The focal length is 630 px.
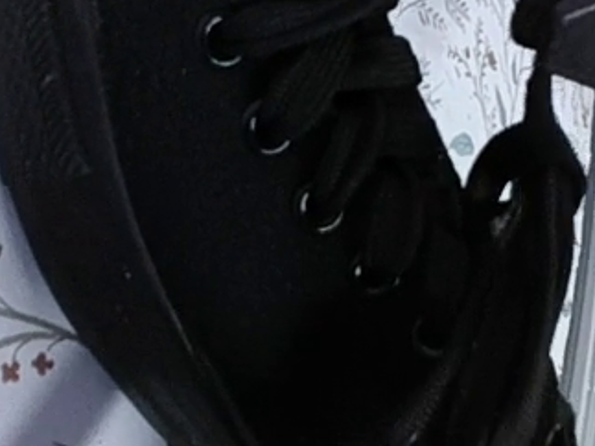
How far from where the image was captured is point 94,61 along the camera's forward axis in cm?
8.8

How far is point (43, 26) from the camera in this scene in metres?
0.09

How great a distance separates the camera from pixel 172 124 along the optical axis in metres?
0.09

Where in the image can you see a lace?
[535, 124]

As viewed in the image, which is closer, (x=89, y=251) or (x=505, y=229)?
(x=89, y=251)

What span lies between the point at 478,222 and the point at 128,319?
6.8 cm

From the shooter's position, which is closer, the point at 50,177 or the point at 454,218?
the point at 50,177

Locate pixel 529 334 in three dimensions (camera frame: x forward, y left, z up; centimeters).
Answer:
(10.8, -4.1, -2.1)

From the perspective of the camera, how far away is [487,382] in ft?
0.34

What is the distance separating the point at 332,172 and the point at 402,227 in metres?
0.02

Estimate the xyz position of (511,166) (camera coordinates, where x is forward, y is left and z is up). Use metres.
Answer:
(0.123, -0.044, 0.011)

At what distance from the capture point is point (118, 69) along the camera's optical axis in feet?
0.29

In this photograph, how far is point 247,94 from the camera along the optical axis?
101mm

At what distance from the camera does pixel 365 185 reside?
0.360 feet

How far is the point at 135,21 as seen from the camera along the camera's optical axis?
89 mm

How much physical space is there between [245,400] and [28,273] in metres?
0.04

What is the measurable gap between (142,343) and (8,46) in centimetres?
5.2
